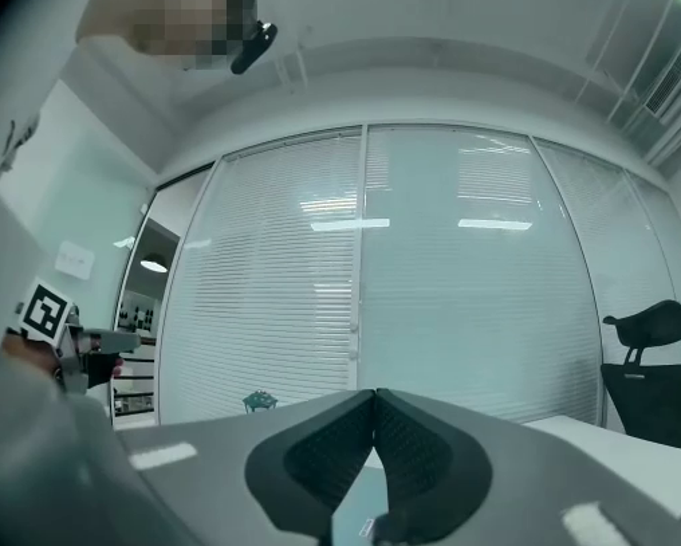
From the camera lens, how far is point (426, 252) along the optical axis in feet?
2.42

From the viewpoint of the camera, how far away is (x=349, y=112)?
1.22m

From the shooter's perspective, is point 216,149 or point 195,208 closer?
point 195,208

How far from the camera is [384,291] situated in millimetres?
730

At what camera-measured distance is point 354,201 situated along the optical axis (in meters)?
0.92

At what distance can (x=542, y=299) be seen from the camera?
0.54 meters

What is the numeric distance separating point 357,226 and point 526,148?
1148 millimetres

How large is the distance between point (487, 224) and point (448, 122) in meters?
0.76

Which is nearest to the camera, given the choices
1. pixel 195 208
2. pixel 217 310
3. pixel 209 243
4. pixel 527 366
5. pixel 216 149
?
pixel 527 366

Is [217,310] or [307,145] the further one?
[307,145]

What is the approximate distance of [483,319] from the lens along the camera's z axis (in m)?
0.59

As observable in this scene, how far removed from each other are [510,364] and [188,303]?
148.4cm

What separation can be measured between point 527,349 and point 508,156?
1.02 m

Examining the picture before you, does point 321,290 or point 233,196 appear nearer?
point 321,290

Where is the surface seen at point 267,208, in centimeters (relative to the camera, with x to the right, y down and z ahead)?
(-39.1, -34.1, 105.8)

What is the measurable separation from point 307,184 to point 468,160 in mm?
850

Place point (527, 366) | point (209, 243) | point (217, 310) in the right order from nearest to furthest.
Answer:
1. point (527, 366)
2. point (217, 310)
3. point (209, 243)

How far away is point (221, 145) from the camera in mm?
1480

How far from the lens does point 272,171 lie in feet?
3.87

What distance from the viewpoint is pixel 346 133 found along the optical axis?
3.772ft

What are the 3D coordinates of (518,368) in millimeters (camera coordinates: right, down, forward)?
(613, 330, 495)

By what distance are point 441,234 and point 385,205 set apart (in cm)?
27.7

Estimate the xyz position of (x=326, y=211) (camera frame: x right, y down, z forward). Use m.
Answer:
(-0.069, -0.288, 0.945)
